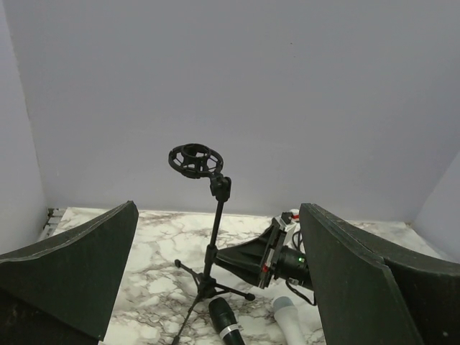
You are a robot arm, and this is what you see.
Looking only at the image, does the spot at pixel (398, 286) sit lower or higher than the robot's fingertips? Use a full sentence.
In the image, the spot at pixel (398, 286) appears lower than the robot's fingertips.
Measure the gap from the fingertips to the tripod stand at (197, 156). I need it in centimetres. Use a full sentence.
The tripod stand at (197, 156) is located 35.5 cm from the end effector's fingertips.
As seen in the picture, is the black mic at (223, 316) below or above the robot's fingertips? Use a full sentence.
The black mic at (223, 316) appears below the robot's fingertips in the picture.
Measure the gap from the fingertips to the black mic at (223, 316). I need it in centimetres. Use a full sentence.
The black mic at (223, 316) is located 44.9 cm from the end effector's fingertips.
